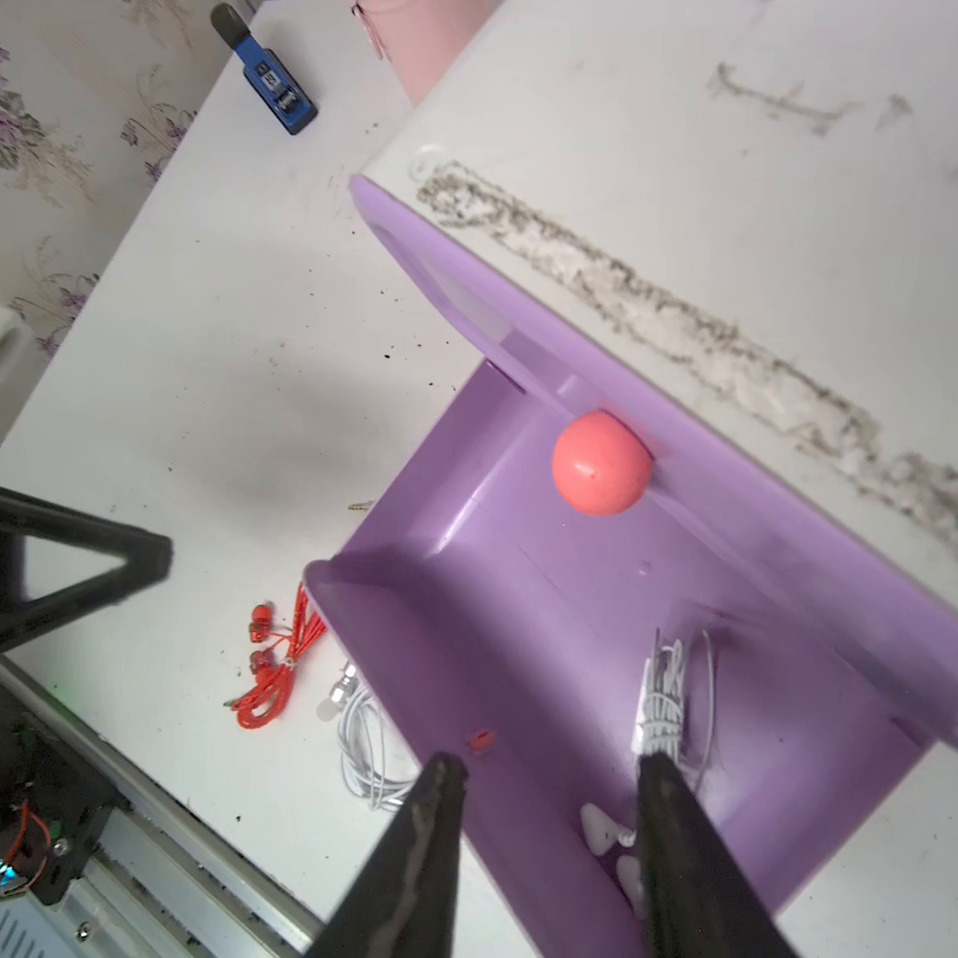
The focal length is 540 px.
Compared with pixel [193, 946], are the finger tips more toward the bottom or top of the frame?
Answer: Top
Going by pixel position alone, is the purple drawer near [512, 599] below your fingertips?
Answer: No
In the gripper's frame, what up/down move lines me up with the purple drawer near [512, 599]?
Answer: Down 7.7 cm
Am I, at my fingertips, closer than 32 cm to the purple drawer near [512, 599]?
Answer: Yes
